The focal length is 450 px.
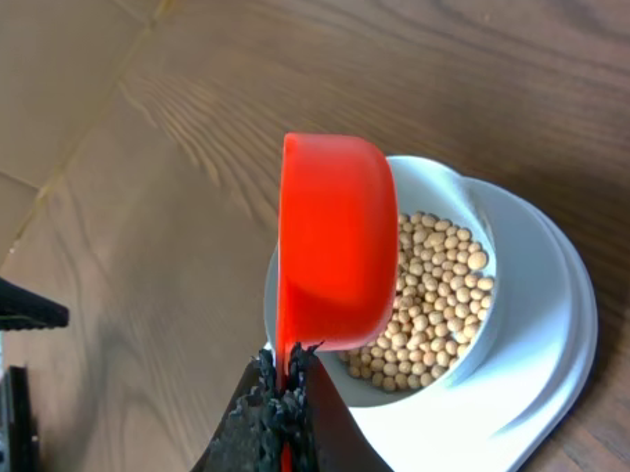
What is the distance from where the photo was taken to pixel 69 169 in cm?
79.4

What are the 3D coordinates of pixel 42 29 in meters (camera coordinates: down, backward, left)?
(-0.354, -0.721, 0.467)

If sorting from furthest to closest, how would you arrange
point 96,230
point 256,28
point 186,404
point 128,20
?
point 128,20
point 96,230
point 256,28
point 186,404

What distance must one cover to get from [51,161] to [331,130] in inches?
26.54

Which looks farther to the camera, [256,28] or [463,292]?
[256,28]

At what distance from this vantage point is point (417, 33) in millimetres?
368

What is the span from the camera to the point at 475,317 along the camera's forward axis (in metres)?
0.21

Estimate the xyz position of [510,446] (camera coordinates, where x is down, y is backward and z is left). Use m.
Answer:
(0.092, -0.203, -0.084)

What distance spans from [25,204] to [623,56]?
3.046 feet

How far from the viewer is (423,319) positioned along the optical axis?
218 millimetres

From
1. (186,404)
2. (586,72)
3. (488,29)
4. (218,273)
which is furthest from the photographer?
(218,273)

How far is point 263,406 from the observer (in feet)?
0.25

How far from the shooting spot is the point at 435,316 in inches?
8.51

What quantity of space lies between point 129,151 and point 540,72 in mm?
550

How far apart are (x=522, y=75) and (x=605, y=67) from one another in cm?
4.4

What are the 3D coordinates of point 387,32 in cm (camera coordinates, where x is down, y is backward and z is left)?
(-17.5, -39.2, -6.1)

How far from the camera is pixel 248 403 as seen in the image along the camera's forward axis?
0.08m

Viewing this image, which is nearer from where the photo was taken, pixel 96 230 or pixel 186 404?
pixel 186 404

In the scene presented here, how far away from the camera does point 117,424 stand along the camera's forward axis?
416mm

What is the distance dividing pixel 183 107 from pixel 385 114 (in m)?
0.34

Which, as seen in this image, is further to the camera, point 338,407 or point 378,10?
point 378,10

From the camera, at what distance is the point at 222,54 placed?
576 mm

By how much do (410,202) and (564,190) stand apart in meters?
0.09
